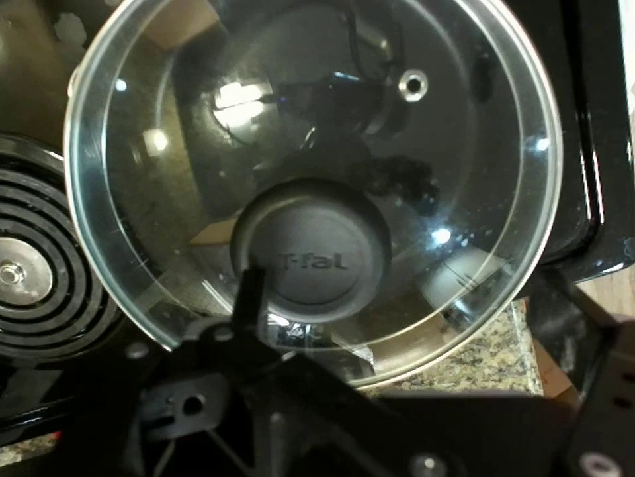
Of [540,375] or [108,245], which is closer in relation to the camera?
[108,245]

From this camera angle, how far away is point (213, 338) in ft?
0.370

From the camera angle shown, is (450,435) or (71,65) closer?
(450,435)

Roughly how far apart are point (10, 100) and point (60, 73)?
0.038m

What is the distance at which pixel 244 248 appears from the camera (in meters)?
0.160

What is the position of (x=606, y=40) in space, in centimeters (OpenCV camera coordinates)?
(16.0, -10.9, 27.1)

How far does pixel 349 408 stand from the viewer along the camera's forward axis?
0.277 feet

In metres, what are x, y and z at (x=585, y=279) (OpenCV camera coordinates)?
(0.183, 0.028, 0.335)

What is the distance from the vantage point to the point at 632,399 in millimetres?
87

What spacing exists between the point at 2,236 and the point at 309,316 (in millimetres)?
260

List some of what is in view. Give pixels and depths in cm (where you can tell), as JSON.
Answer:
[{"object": "dark T-fal knob", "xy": [313, 256], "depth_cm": 15.9}, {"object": "lid", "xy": [308, 99]}, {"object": "bare burner", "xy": [9, 265], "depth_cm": 32.7}]

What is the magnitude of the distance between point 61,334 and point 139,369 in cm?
29.7

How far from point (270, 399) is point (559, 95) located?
27.5 centimetres

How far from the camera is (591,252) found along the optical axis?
327 mm

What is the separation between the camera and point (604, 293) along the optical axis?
1.470 meters

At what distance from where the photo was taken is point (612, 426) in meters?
0.079

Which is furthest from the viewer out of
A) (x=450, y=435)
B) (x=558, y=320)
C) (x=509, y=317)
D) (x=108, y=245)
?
(x=509, y=317)

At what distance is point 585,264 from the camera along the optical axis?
0.331 m
